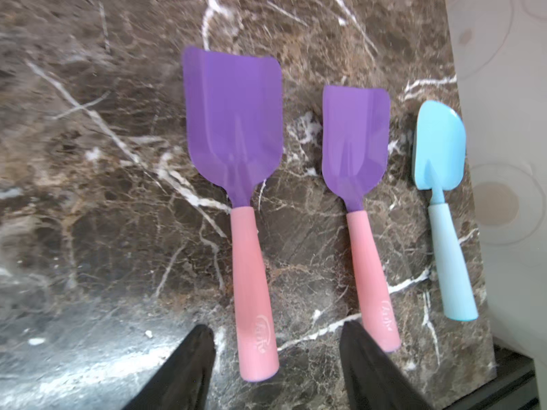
Is the purple shovel near [355, 108] higher or lower than the gripper's aim point in the wrist camera, and by what distance? No need to be exact.
=> Up: 69 millimetres.
Please say if the purple shovel near [355, 108] is on the left or right of the tool.
=> Right.
By how much should the gripper move forward to bring its tips level with the purple shovel near [355, 108]? No need to be exact.
=> 142 millimetres.
